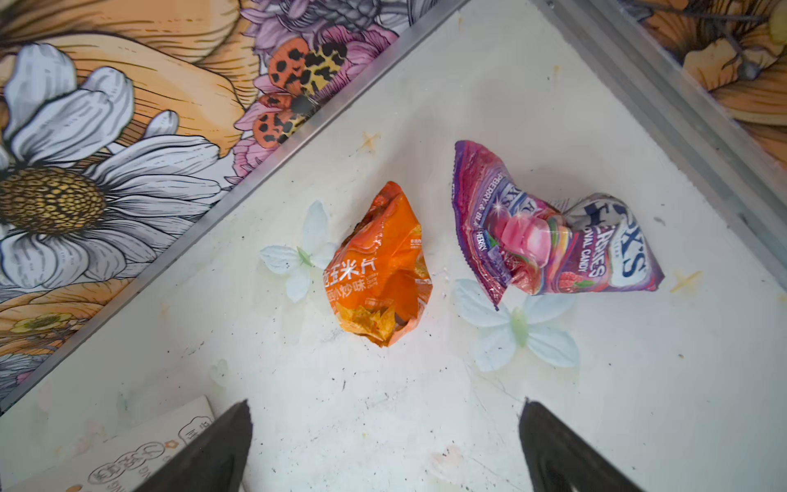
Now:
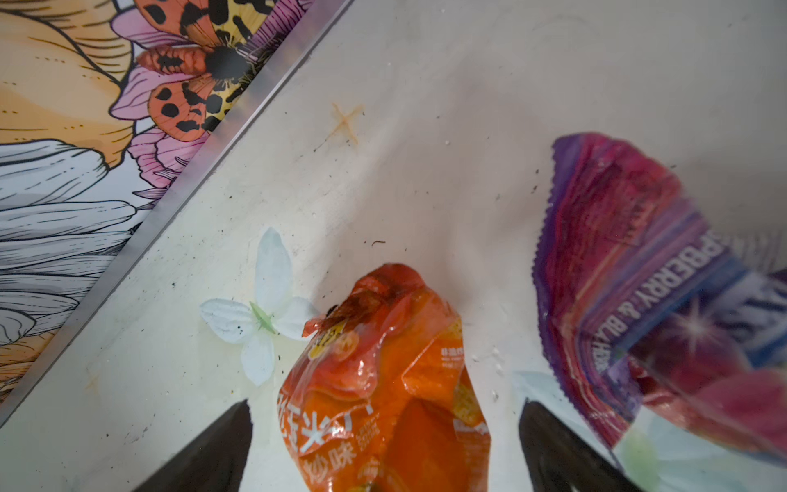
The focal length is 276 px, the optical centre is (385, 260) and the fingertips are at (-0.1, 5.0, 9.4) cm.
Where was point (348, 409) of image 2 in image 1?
[365, 258]
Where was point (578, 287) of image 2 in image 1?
[467, 204]
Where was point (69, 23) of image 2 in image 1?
[236, 79]
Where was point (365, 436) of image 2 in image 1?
[370, 281]
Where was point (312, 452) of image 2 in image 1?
[345, 281]
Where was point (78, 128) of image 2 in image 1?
[215, 132]
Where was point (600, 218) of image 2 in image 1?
[472, 173]
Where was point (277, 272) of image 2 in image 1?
[317, 227]
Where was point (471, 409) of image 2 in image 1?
[423, 270]
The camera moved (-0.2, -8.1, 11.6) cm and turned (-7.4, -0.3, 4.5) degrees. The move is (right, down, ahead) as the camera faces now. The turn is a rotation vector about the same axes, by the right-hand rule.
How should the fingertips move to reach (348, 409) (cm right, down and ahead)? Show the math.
Match in image 1: (365, 258)
Lens distortion: small
Corrected for the turn = (365, 258) rotated by (7.4, 0.3, -4.5) degrees = (365, 224)
Shift in y = 224 − 409 = -185 px
Pixels from centre = 224 − 260 = -36 px
Depth = (focal length × move down − pixels from centre × move ahead) ÷ shift = (276 × (-8.1) − (-36) × 11.6) ÷ (-185) = (-2235.6 − (-417.6)) ÷ (-185) = -1818 ÷ (-185) = 9.8 cm
Right of the camera ≈ -1.3 cm
Down from the camera ≈ 4.9 cm
From the fingertips = (right, down, depth) − fingertips = (-1.3, 4.9, 9.8) − (-0.1, 5.0, 9.4) = (-1.2, -0.1, 0.4) cm
Between the fingers? yes
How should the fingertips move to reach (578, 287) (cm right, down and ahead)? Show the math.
Match in image 1: (467, 204)
Lens distortion: small
Corrected for the turn = (467, 204) rotated by (7.4, 0.3, -4.5) degrees = (465, 159)
Shift in y = 159 − 287 = -128 px
Pixels from centre = 159 − 260 = -101 px
Depth = (focal length × move down − pixels from centre × move ahead) ÷ shift = (276 × (-8.1) − (-101) × 11.6) ÷ (-128) = (-2235.6 − (-1171.6)) ÷ (-128) = -1064 ÷ (-128) = 8.3 cm
Right of the camera = (x − centre x) × depth ÷ focal length = (578 − 385) × 8.3 ÷ 276 = 5.8 cm
Down from the camera = (y − centre y) × depth ÷ focal length = (287 − 260) × 8.3 ÷ 276 = 0.8 cm
From the fingertips = (right, down, depth) − fingertips = (5.8, 0.8, 8.3) − (-0.1, 5.0, 9.4) = (5.9, -4.2, -1.1) cm
Between the fingers? no
